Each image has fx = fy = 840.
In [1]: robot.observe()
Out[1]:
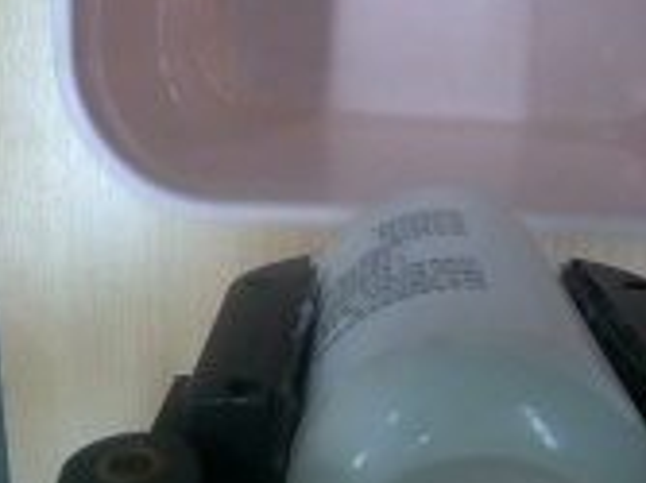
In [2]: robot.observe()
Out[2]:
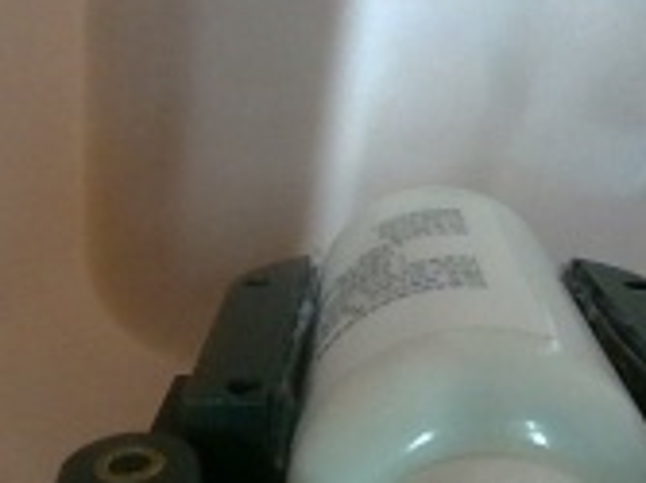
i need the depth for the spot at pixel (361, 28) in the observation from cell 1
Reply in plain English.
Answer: I'd estimate 10.0 in.
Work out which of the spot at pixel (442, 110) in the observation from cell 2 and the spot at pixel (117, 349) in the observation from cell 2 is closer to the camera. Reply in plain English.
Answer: That's the spot at pixel (442, 110) in the observation from cell 2.
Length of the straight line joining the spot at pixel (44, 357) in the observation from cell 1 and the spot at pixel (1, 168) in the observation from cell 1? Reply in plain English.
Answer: About 2.5 in.
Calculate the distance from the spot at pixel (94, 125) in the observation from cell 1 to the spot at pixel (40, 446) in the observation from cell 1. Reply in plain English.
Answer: Close to 7.4 in.
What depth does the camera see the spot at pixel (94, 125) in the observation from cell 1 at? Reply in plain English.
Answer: The spot at pixel (94, 125) in the observation from cell 1 sits about 5.4 in away.
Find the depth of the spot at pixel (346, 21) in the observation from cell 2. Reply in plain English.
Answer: Its depth is about 4.7 in.
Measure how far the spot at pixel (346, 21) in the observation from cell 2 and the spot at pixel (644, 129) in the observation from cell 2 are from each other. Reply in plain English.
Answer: I get 1.8 in.
